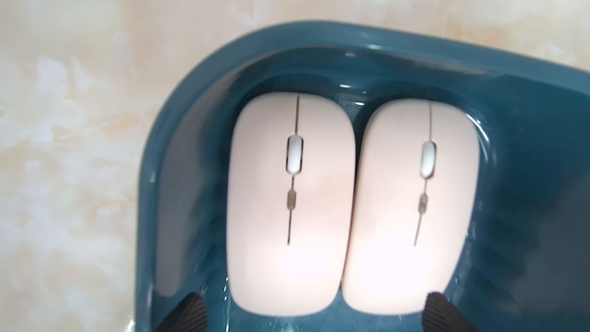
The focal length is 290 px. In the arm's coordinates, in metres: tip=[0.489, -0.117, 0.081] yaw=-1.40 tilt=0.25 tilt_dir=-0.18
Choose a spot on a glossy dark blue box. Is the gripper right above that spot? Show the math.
Glossy dark blue box: at (566, 211)
Spot straight below the gripper: (309, 243)
Error right in the image ≈ 0.102 m
Error up in the image ≈ 0.020 m
Image right, in the arm's axes = (cos(yaw), sin(yaw)) = (cos(-1.40), sin(-1.40)) = (0.170, -0.985)
Image up, in the arm's axes = (-sin(yaw), cos(yaw)) = (0.985, 0.170)
Move = error right * image right + error up * image up = 0.102 * (0.170, -0.985) + 0.020 * (0.985, 0.170) = (0.037, -0.097) m
Goal = tip + move = (0.489, -0.117) + (0.037, -0.097) = (0.526, -0.214) m
Distance to move = sqrt(0.037^2 + (-0.097)^2) = 0.104 m
Lined up (within 0.02 m)? 0.104 >= 0.02, so no
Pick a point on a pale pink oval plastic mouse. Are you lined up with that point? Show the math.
Pale pink oval plastic mouse: at (419, 149)
Spot straight below the gripper: (309, 243)
Error right in the image ≈ 0.049 m
Error up in the image ≈ 0.040 m
Image right, in the arm's axes = (cos(yaw), sin(yaw)) = (cos(-1.40), sin(-1.40)) = (0.170, -0.985)
Image up, in the arm's axes = (-sin(yaw), cos(yaw)) = (0.985, 0.170)
Move = error right * image right + error up * image up = 0.049 * (0.170, -0.985) + 0.040 * (0.985, 0.170) = (0.048, -0.041) m
Goal = tip + move = (0.489, -0.117) + (0.048, -0.041) = (0.537, -0.158) m
Distance to move = sqrt(0.048^2 + (-0.041)^2) = 0.063 m
Lined up (within 0.02 m)? 0.063 >= 0.02, so no
